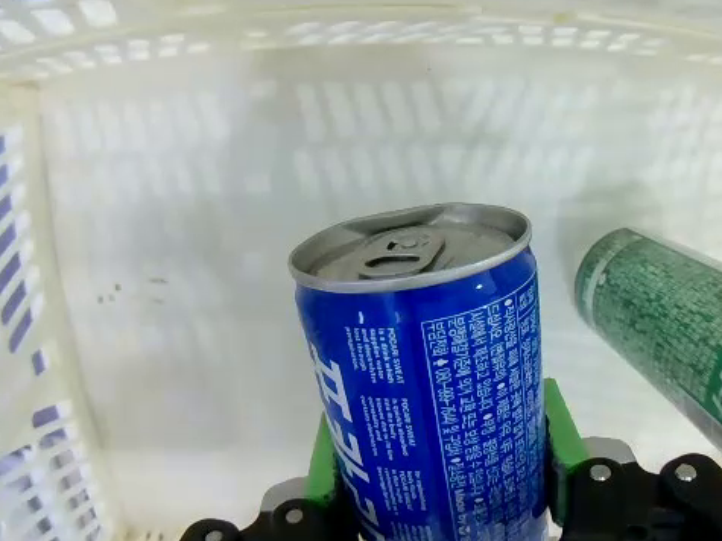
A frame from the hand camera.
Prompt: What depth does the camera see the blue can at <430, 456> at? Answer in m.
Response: about 0.10 m

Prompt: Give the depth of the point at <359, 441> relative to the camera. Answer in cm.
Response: about 10 cm

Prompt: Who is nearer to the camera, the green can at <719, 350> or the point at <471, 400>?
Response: the point at <471, 400>

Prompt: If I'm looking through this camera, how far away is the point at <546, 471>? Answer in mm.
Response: about 115 mm

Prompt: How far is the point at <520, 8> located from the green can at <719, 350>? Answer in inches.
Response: about 4 in

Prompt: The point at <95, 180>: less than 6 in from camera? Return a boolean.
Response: false

